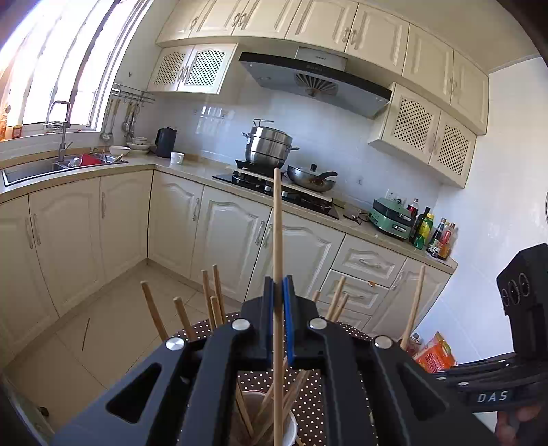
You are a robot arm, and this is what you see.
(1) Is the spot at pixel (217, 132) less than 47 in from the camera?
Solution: no
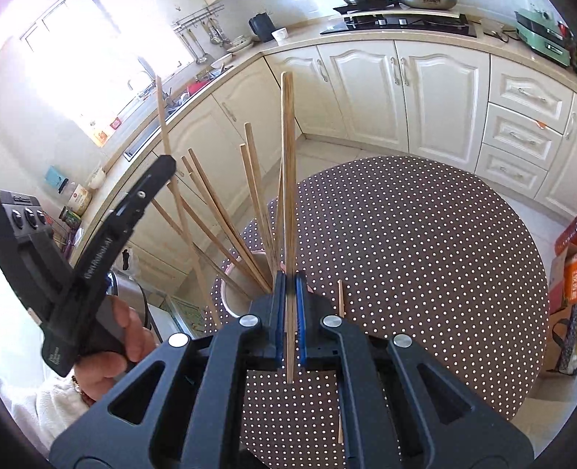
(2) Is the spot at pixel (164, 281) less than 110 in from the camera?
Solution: yes
